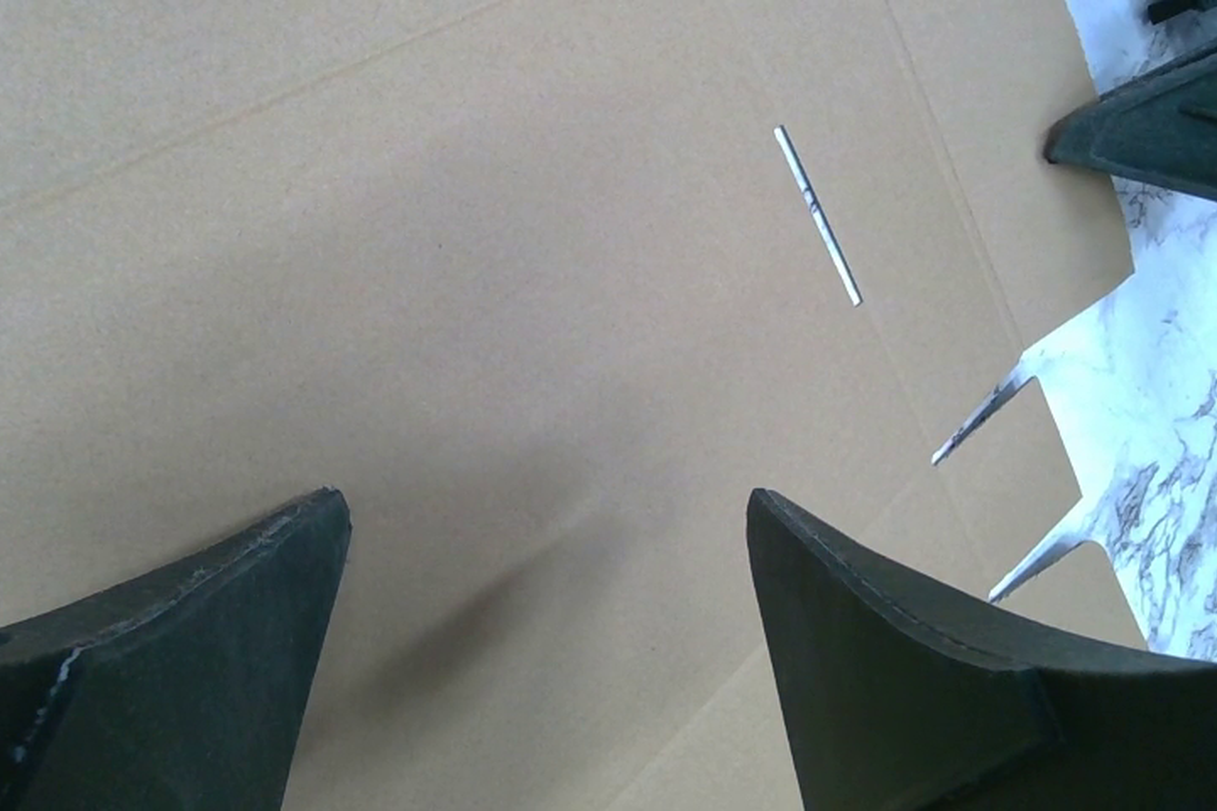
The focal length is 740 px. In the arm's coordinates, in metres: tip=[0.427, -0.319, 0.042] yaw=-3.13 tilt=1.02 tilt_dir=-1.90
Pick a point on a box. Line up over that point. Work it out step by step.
Box: pixel (379, 249)
Where the gripper would land: (496, 500)
Error right in the image ≈ -0.028 m
Error up in the image ≈ 0.055 m
Image right, in the arm's axes = (cos(yaw), sin(yaw)) = (cos(-3.13), sin(-3.13)) = (-1.000, -0.012)
Image up, in the arm's axes = (-sin(yaw), cos(yaw)) = (0.012, -1.000)
Move = error right × image right + error up × image up = -0.028 × (-1.000, -0.012) + 0.055 × (0.012, -1.000) = (0.029, -0.055) m
New position = tip + move = (0.427, -0.319) + (0.029, -0.055) = (0.456, -0.374) m
Distance to move = √(0.029² + (-0.055)²) = 0.062 m
Already lined up (within 0.02 m)? 0.062 ≥ 0.02, so no
